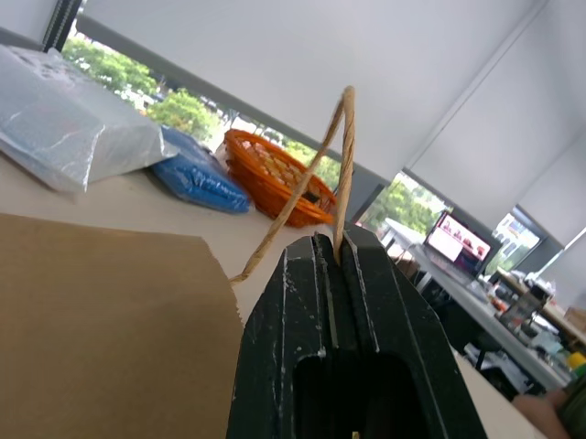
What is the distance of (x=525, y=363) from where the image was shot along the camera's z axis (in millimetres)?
1109

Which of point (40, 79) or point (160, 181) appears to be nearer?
point (40, 79)

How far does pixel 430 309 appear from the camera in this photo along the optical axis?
0.063 m

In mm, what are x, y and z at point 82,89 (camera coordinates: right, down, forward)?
(-234, -146, 397)

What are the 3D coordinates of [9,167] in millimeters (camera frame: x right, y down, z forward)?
(-264, -49, 331)

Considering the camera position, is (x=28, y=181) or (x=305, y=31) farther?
(x=305, y=31)

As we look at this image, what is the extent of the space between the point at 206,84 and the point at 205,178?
365mm

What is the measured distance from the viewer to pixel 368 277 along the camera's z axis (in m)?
0.067

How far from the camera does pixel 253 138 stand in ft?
2.421

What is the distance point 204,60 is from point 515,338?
1227 mm

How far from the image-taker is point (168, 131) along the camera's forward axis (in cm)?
51.9

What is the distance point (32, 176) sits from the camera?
0.342m

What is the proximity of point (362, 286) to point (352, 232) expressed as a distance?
1.8 centimetres

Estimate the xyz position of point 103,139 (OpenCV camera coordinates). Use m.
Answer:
(-0.197, -0.084, 0.373)

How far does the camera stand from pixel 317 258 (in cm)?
7.6

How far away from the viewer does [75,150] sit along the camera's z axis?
0.361 meters

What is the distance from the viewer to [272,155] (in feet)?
2.569

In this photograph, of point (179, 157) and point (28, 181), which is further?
point (179, 157)

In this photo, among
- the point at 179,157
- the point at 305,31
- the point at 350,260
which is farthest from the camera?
the point at 305,31

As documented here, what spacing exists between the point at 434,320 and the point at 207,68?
2.596 feet

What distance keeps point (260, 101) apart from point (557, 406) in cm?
105.2

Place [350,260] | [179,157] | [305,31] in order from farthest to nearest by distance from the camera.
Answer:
1. [305,31]
2. [179,157]
3. [350,260]

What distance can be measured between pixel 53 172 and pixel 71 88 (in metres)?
0.104
